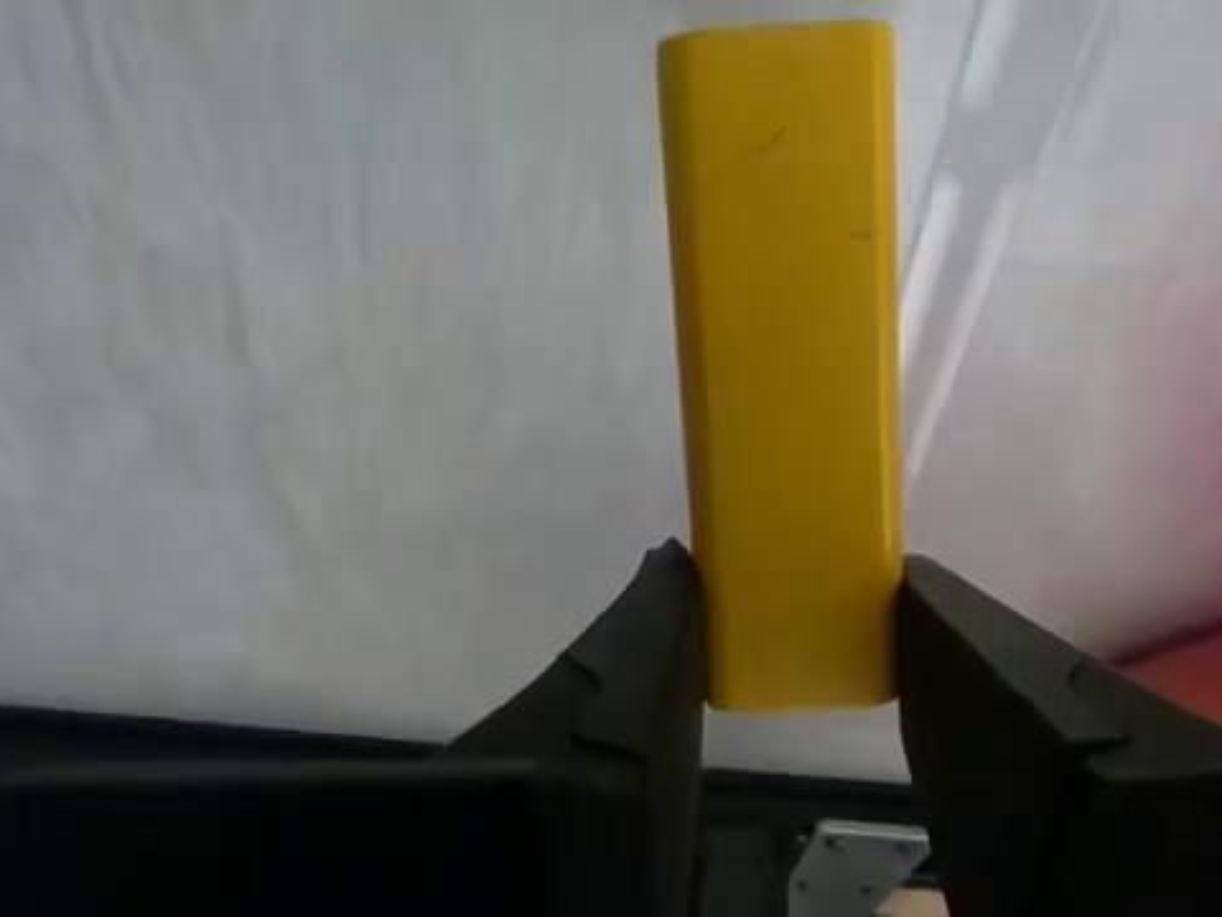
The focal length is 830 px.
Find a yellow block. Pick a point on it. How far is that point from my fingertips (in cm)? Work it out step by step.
Where the fingertips would meet: at (782, 601), depth ~ 10.9 cm
Yellow block: at (777, 90), depth ~ 8.4 cm
Forward = object depth - fingertip depth = 8.4 - 10.9 = -2.5 cm
Right of the fingertips ~ -0.3 cm
Down from the fingertips ~ -5.6 cm
Straight-line distance = sqrt(forward**2 + right**2 + down**2) = sqrt((-2.5)**2 + (-0.3)**2 + (-5.6)**2) = 6.1 cm
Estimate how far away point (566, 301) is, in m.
0.184
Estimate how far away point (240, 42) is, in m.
0.147
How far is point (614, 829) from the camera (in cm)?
5.3
